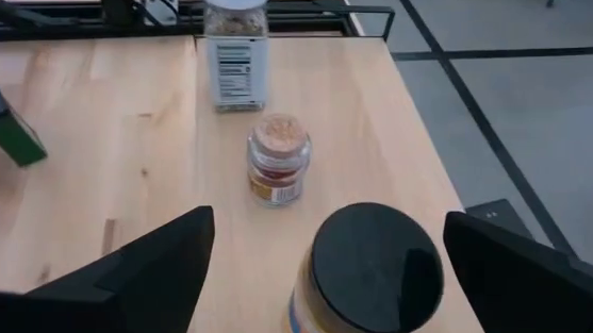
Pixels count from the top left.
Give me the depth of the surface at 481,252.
8.8 cm.
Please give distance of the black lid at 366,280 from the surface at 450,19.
243.0 cm.
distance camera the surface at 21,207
38.1 cm.
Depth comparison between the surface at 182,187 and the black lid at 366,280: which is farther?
The surface at 182,187.
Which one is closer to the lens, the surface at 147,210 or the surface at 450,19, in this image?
The surface at 147,210.
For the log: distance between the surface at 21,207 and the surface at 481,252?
45.9 cm.
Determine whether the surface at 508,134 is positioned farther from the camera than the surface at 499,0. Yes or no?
No.
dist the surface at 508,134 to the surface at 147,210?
169.4 cm.
